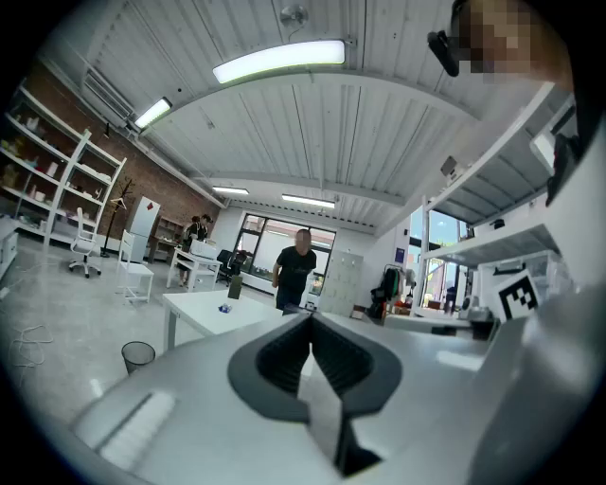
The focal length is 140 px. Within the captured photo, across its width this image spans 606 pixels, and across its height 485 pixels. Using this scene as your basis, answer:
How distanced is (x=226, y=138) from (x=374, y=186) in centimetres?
283.6

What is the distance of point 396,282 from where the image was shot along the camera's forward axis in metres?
3.388

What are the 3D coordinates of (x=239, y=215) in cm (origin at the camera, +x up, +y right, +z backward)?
(100.4, -260.3, -504.0)

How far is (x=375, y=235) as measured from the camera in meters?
4.149

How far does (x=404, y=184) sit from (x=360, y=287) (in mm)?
2973

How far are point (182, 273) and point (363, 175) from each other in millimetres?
4034

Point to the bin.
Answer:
(138, 355)

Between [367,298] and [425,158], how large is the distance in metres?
3.669

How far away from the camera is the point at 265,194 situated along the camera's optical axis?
399.6 cm

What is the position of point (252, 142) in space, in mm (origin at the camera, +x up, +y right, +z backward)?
(1701, -950, -2060)

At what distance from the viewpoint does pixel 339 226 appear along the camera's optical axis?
14.545ft

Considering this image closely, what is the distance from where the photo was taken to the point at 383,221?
12.211 ft

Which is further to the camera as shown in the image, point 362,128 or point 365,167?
point 365,167

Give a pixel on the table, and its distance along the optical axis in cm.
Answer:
(203, 314), 55.7 cm

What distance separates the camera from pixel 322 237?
15.534ft

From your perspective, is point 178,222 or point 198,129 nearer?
point 198,129

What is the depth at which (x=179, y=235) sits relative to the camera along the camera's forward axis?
3515 millimetres

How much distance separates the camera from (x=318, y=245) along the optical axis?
4.676 m

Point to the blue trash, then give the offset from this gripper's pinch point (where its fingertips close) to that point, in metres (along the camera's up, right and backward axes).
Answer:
[225, 308], offset (-0.318, -0.467, -0.583)

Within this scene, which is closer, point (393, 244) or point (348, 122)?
point (348, 122)
